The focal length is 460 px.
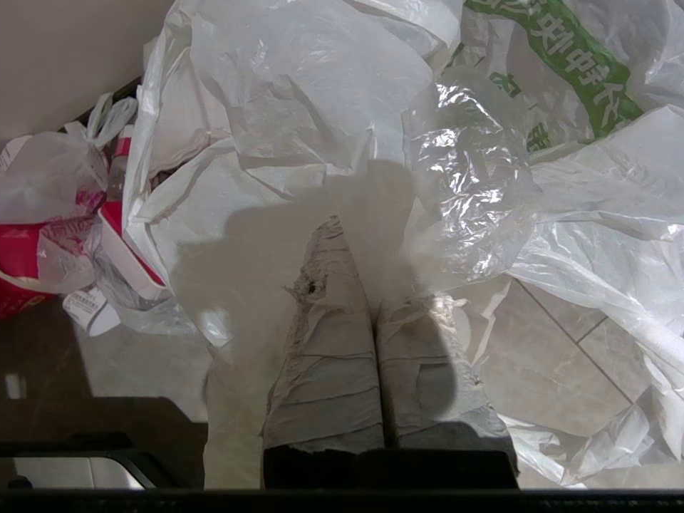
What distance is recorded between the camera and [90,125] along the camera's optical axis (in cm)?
73.6

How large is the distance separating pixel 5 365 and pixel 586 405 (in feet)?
2.903

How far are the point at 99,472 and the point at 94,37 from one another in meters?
0.624

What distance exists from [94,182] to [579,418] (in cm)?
79.9

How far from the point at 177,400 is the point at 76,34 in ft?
1.862

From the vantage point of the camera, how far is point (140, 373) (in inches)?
27.11

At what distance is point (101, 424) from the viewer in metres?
0.667

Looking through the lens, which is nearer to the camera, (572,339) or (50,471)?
(50,471)

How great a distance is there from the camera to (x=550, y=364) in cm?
68.4

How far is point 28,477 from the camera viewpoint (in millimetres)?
409

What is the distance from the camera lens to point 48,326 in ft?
2.342

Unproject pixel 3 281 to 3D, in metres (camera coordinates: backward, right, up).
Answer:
(-0.630, -0.485, -0.036)

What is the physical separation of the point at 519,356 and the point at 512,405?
71 millimetres

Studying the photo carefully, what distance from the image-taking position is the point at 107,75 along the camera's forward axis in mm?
752

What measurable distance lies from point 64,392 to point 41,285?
168mm

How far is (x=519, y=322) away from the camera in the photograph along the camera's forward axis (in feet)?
2.298

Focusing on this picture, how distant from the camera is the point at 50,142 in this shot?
2.175ft

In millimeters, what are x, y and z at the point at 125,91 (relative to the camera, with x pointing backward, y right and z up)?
(-793, -383, 292)

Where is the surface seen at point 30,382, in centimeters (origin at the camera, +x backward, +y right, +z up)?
(-68.7, -48.5, -19.7)
